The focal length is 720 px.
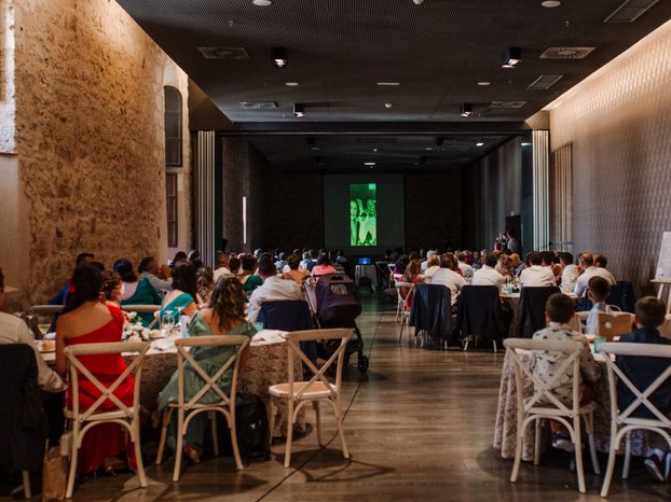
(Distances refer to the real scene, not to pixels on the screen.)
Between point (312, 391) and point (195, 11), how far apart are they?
521 centimetres

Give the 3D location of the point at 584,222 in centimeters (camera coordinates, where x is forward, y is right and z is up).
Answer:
(1389, 480, 55)

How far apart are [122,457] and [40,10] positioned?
453 cm

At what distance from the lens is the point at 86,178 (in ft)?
26.6

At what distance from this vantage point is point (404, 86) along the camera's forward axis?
39.0 ft

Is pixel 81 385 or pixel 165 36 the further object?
pixel 165 36

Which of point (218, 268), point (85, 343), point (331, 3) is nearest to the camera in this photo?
point (85, 343)

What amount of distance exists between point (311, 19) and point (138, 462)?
19.0 feet

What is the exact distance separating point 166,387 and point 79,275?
35.8 inches

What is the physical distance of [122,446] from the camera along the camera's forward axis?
4437mm

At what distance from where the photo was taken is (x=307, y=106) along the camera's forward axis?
44.6ft

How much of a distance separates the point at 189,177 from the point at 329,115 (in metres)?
3.20

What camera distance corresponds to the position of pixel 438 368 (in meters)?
7.89

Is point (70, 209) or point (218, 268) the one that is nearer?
point (70, 209)

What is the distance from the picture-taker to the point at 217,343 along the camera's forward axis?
4189mm

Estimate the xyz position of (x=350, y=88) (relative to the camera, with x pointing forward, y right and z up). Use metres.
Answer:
(12.00, 0.24, 2.71)

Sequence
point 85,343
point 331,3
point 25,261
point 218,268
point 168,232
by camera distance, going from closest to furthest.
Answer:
point 85,343, point 25,261, point 331,3, point 218,268, point 168,232

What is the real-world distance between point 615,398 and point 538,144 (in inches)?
508

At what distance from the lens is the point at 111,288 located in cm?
549

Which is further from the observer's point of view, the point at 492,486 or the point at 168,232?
the point at 168,232

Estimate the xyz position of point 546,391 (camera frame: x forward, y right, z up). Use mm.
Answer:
(4087, 1197, -799)

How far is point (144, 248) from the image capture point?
10.2m

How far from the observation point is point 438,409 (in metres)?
5.98
